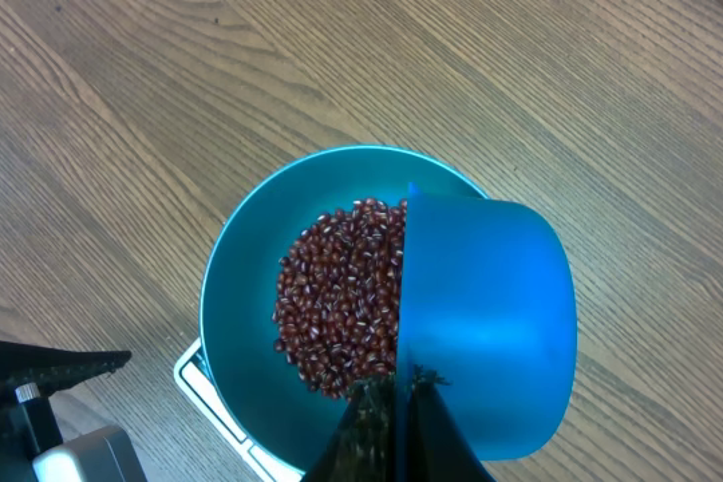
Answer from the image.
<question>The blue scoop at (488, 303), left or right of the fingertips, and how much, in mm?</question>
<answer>Approximately 17 millimeters right.</answer>
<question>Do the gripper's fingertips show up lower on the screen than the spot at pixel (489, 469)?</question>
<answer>No.</answer>
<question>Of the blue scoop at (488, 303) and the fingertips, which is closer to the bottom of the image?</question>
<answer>The fingertips are nearer the bottom of the image than the blue scoop at (488, 303).</answer>
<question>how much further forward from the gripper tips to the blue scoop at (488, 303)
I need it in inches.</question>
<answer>Estimated 0.4 inches.</answer>
